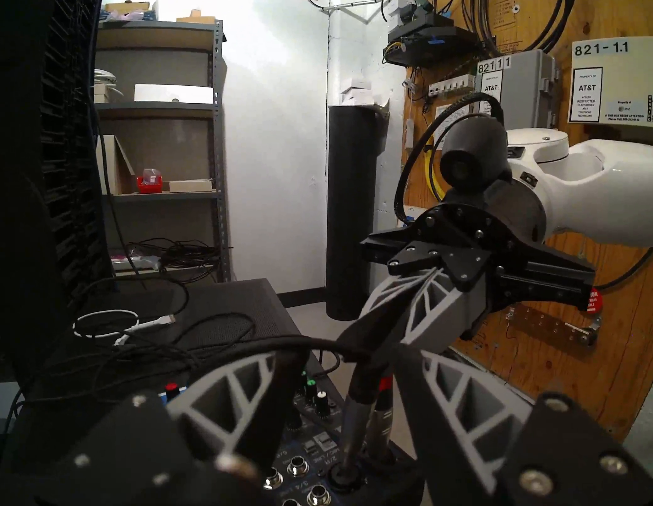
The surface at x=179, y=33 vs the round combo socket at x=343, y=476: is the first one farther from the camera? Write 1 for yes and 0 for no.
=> 1
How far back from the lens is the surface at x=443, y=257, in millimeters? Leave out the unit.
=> 177
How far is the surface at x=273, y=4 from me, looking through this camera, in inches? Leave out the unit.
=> 61
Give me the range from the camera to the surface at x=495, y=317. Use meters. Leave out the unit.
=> 1.08
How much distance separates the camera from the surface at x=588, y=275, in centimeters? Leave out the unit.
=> 14
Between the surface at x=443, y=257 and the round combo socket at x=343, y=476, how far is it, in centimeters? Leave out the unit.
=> 14
